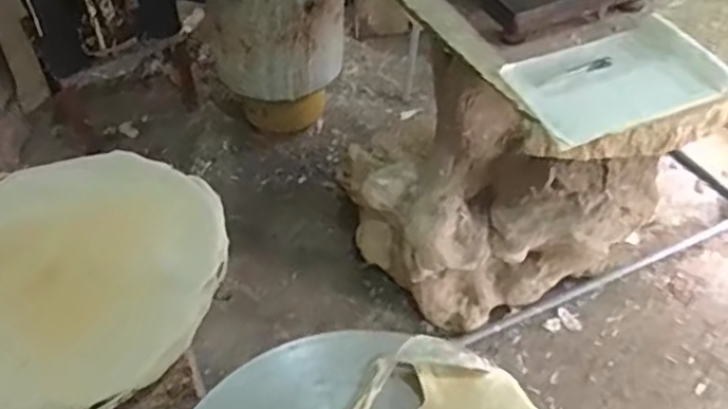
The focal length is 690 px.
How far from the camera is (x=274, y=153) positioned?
2.027m

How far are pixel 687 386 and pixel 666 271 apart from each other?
1.020ft

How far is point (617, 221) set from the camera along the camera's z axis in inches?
57.07

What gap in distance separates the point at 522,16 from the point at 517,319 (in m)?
0.819

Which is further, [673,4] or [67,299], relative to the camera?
[673,4]

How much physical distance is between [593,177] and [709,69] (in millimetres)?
338

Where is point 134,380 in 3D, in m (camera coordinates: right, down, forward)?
(-0.230, 0.177, 0.672)

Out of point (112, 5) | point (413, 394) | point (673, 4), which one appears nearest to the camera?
point (413, 394)

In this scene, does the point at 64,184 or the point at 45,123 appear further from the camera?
the point at 45,123

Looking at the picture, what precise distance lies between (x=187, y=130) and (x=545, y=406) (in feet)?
4.350

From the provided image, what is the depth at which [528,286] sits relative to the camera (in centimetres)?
171.9

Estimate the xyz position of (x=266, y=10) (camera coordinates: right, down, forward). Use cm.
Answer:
(-24.8, -49.4, 170.5)

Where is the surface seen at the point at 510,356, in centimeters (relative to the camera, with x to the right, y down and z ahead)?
(32.7, 34.5, 165.2)

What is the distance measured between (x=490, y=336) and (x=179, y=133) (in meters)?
1.163

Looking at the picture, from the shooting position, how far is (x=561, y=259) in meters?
1.711

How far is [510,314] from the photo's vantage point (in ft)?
5.626

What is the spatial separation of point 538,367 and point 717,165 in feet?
2.982

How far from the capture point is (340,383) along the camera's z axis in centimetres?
68.3

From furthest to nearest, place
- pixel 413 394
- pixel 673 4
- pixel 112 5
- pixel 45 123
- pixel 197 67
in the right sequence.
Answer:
pixel 197 67, pixel 45 123, pixel 112 5, pixel 673 4, pixel 413 394

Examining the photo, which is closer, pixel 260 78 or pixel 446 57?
pixel 446 57

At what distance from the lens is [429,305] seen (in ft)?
5.453

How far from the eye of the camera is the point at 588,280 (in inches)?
70.38

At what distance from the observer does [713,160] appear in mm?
2127
